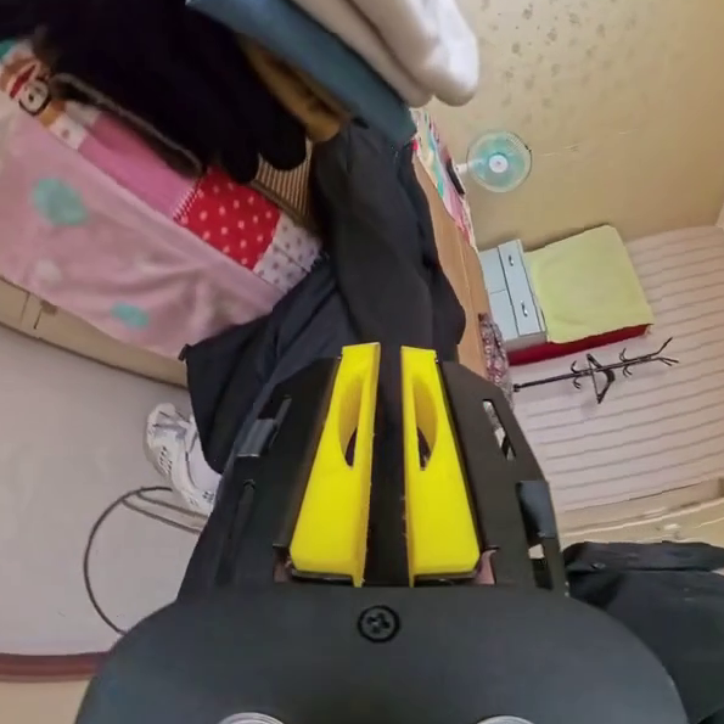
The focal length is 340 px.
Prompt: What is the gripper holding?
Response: Nothing visible

Prompt: Can you tell how far the point at x=615, y=256 is from the camera?
Response: 300 cm

Prompt: quick q: the white shoe at pixel x=175, y=460 farther from cam than the point at pixel x=377, y=247?
Response: yes

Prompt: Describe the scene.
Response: A tilted view of a cluttered room, with a black gripper with yellow fingers in the foreground. Colorful bedding and folded fabrics are at the upper left, along with dark clothing and a white shoe. On the right are a fan, a light-colored drawer unit, a yellow cloth and a black rack with hooks.

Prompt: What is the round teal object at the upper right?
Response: A fan

Prompt: For this image, determine the depth of the point at x=155, y=231.
Response: 42 cm

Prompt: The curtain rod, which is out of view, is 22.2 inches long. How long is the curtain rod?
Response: 22.2 inches

